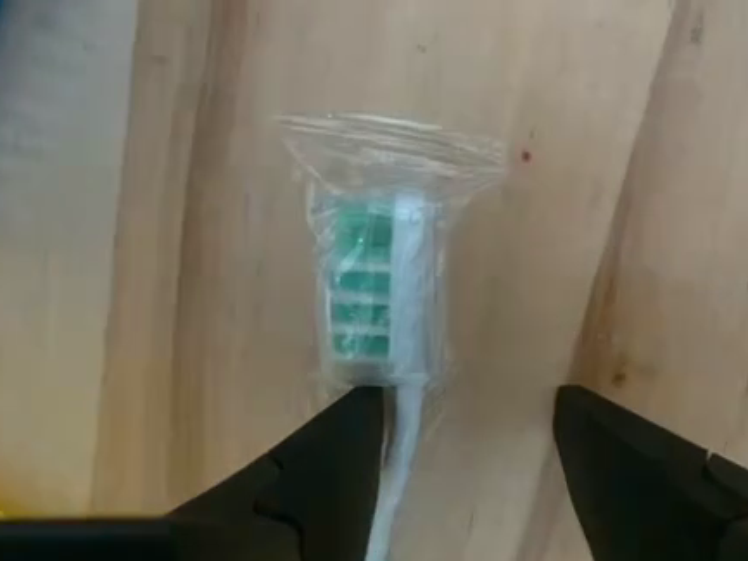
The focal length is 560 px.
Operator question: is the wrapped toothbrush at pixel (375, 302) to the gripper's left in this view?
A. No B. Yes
B
